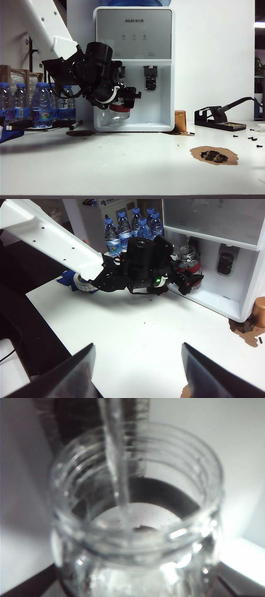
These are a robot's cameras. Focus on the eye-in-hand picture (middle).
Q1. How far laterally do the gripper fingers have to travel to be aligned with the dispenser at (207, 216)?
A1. 15.0 centimeters right

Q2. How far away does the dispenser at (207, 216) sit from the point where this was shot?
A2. ~38.9 centimeters

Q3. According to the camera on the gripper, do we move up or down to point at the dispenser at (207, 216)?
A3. up

